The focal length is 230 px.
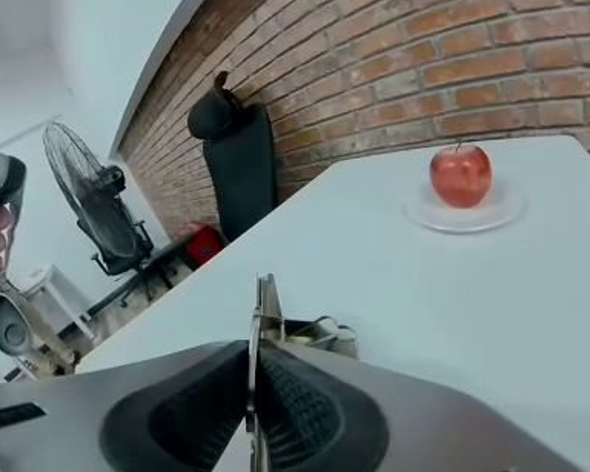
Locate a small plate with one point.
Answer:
[503,217]

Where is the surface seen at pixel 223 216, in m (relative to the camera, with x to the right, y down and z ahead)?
(-0.321, -0.091, 1.014)

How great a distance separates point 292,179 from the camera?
89.9cm

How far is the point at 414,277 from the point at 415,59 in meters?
0.52

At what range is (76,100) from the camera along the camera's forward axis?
171.6 cm

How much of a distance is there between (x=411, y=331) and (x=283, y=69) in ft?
2.50

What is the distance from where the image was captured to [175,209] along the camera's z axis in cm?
190.7

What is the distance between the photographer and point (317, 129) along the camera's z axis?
0.71m

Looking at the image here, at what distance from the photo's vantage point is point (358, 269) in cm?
27.6

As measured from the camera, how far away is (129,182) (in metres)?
2.22

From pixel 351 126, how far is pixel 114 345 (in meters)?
0.76

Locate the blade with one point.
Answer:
(260, 302)

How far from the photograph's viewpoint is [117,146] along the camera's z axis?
1.85 m

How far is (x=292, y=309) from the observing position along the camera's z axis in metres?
0.26

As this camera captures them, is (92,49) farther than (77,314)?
No

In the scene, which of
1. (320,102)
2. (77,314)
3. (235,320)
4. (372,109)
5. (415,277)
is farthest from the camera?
(77,314)

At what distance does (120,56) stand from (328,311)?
60.14 inches

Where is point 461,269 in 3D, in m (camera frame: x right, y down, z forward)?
(0.168, 0.033, 0.216)

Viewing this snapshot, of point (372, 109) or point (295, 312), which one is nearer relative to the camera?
point (295, 312)
